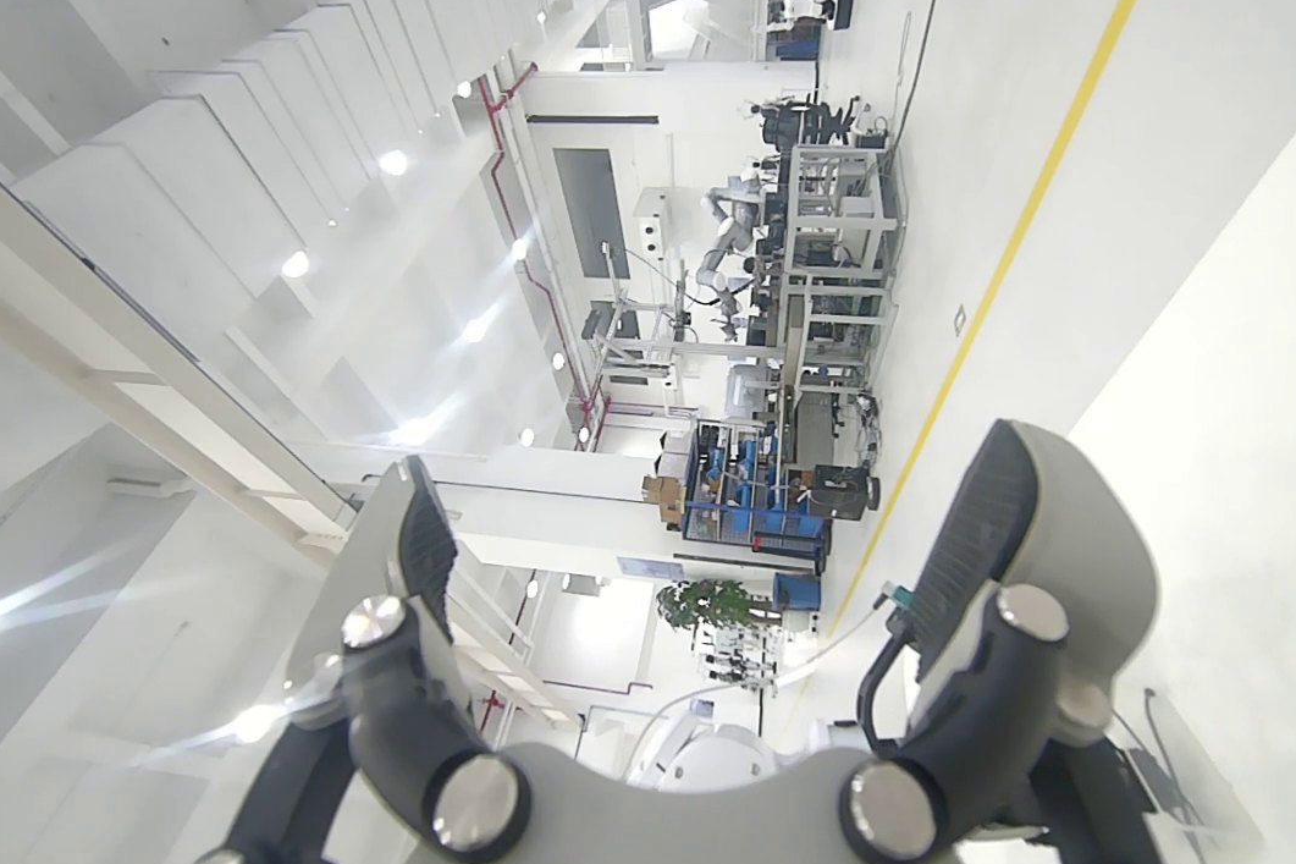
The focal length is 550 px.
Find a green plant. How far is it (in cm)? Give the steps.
Position in the image: (701, 600)
Opposite edges: (658, 608), (755, 599)
Apparent span = √((755 - 658)² + (608 - 599)²) = 97 px
Actual span ≈ 111.2 cm
Depth = focal length · actual span / apparent span = 550 · 111.2 / 97 = 630.5 cm
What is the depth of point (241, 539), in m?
5.283
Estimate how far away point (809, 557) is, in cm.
568.3
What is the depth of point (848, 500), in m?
4.201
